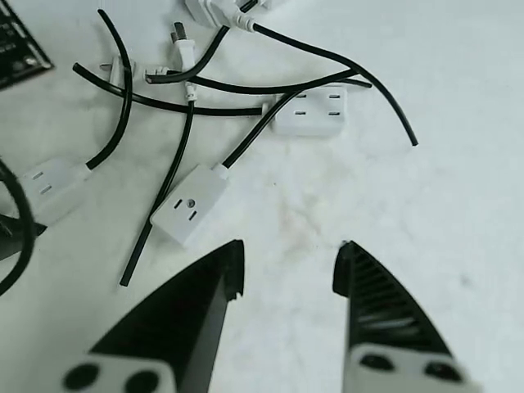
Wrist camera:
> Determine the physical width of the plug at x=190, y=202.
My estimate is 0.026 meters.
> Figure out the length of the plug at x=190, y=202.
I'd guess 0.051 meters.
> Compute the depth of the plug at x=190, y=202 in camera coordinates.
Close to 0.230 meters.
